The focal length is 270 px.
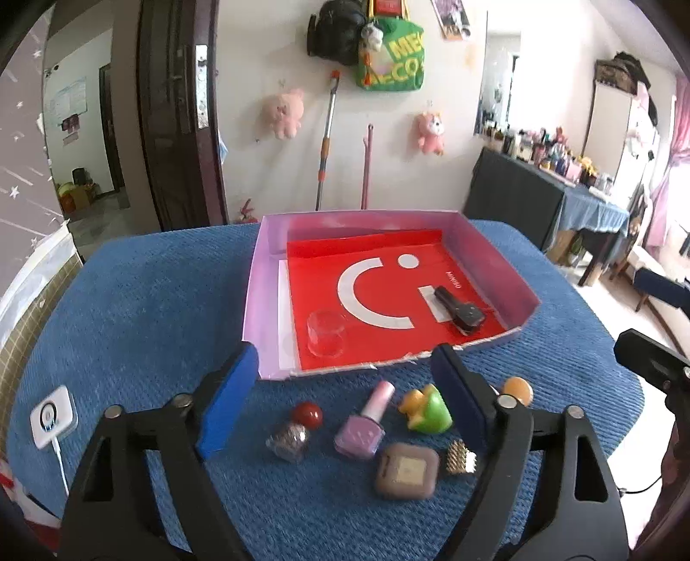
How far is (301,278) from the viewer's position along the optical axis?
1.181ft

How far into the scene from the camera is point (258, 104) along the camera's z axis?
3.403ft

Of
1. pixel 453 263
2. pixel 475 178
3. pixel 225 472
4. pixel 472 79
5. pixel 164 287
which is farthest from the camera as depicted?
pixel 475 178

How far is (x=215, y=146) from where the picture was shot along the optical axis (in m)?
0.61

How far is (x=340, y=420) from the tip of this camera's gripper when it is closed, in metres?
0.13

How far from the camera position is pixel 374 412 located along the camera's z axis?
207 millimetres

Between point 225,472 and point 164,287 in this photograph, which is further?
point 164,287

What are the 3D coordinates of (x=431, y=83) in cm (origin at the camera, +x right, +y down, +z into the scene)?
(46.8, -101.1, 107.9)

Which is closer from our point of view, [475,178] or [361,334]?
[361,334]

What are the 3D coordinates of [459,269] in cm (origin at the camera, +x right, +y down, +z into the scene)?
(18.3, -0.9, 38.7)

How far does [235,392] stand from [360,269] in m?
0.31

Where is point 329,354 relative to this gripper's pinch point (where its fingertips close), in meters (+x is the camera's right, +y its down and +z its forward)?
(-0.013, 0.046, 0.135)

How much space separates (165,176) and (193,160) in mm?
406

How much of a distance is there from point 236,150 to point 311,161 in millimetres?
391

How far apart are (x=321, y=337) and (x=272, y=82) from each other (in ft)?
4.09

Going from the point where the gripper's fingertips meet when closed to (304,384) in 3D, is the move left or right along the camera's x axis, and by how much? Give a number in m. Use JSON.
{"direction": "left", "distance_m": 0.037}

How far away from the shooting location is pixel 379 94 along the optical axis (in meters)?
1.09

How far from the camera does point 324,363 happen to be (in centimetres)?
25.9

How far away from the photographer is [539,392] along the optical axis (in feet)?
0.73

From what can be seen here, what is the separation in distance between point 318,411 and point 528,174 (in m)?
1.41

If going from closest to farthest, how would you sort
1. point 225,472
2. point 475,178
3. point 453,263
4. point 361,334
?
point 225,472 < point 361,334 < point 453,263 < point 475,178

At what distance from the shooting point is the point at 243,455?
17.9 centimetres

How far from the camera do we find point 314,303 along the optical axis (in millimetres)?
328

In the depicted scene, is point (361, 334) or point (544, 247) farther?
point (544, 247)

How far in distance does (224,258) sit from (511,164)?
1441 millimetres

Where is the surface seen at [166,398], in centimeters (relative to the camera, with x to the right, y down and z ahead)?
(-17.9, 12.5, 20.6)

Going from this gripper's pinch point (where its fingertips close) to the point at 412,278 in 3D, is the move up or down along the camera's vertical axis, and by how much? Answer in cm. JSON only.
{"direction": "up", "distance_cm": 3.0}
